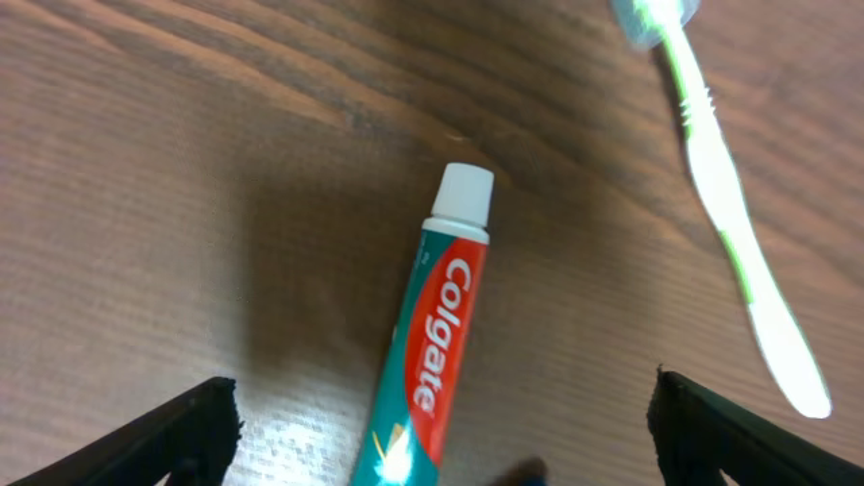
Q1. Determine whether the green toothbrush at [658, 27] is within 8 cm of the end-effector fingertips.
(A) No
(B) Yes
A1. A

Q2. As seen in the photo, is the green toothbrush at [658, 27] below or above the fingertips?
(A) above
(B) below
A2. A

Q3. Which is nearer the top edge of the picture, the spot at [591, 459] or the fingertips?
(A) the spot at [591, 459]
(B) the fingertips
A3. B

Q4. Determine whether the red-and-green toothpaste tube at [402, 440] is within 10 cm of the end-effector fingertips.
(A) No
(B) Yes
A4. B

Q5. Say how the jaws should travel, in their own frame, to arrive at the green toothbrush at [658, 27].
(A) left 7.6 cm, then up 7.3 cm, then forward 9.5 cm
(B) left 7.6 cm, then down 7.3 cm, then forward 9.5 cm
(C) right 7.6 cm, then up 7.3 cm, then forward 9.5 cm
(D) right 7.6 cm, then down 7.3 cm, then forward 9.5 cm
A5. C

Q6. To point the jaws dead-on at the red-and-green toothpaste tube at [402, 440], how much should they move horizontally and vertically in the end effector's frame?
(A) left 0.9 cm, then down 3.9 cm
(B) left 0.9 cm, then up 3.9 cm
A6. A

